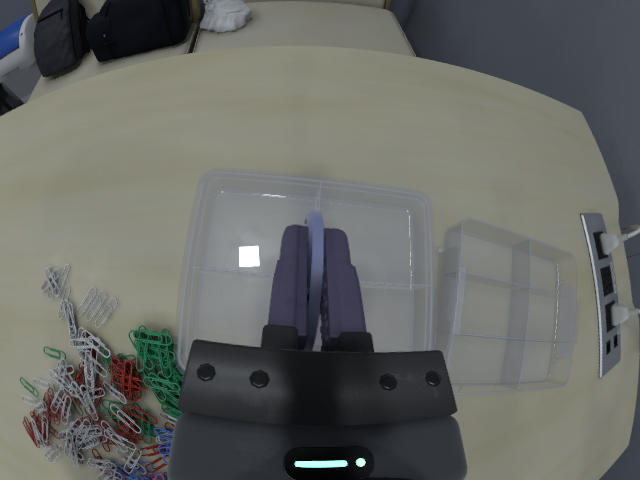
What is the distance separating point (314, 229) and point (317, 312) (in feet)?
0.113

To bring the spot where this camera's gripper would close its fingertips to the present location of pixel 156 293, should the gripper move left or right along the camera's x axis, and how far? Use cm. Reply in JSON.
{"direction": "left", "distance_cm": 10.8}

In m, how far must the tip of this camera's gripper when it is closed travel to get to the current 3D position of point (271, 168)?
0.093

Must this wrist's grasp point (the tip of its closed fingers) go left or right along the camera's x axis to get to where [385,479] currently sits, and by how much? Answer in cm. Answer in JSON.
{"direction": "right", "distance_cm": 1.7}

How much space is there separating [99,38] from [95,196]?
0.697 meters

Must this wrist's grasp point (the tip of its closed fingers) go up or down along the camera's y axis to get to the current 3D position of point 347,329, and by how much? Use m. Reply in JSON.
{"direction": "down", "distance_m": 0.028}

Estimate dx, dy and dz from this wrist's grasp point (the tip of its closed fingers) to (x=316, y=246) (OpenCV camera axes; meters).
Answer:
(0.001, 0.002, -0.017)

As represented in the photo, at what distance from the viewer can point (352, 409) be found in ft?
0.186

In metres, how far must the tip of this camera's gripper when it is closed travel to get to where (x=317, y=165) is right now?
0.093

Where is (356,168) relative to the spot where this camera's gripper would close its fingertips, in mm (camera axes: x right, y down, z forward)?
(31, -54, 79)

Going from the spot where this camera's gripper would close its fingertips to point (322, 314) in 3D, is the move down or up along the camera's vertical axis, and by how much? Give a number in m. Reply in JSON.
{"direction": "down", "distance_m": 0.027}

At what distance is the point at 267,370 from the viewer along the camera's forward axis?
0.062 metres

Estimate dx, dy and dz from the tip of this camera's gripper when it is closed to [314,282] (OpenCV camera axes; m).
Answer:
(0.001, 0.016, -0.023)

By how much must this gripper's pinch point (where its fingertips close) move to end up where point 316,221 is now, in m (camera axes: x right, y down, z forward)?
(0.001, -0.008, -0.007)

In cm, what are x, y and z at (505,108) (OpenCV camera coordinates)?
(22.1, -15.7, 26.1)

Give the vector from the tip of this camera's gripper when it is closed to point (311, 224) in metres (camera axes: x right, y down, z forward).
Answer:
(-0.001, -0.007, -0.009)

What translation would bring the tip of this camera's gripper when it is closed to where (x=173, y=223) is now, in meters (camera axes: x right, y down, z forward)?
(-0.100, -0.012, 0.050)

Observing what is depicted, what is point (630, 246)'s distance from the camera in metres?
0.276

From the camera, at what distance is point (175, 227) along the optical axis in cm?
18.0
